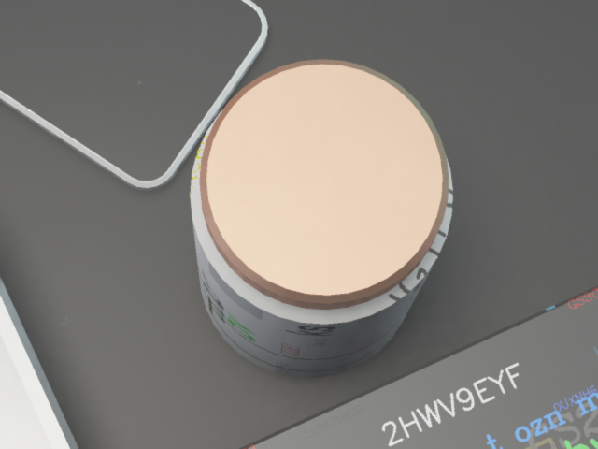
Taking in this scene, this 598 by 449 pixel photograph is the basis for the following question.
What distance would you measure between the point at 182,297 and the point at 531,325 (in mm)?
289

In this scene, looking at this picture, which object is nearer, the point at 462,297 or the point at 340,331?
the point at 340,331

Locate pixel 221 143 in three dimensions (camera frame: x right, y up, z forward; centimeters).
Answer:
(-2.1, 2.2, 55.0)

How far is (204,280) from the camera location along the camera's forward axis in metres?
0.626

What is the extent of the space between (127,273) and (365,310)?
157 mm

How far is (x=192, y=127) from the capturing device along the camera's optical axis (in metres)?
0.699

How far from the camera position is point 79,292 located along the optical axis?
69.5cm

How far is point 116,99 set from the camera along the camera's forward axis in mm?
700

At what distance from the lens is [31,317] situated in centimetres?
69.3

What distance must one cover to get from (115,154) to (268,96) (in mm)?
154

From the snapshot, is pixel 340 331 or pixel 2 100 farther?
pixel 2 100

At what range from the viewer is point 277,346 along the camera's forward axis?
2.036 ft

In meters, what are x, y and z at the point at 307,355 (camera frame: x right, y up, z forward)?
(0.003, -0.041, 0.630)

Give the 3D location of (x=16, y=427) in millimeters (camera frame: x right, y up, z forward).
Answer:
(-96, -69, 683)

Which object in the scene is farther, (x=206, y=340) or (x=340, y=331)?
(x=206, y=340)

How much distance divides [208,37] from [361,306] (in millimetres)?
177

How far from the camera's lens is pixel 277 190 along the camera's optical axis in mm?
548

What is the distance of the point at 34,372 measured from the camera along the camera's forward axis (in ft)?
2.044

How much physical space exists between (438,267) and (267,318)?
5.52 inches

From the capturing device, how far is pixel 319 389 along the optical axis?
0.691 meters

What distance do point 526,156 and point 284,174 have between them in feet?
0.595
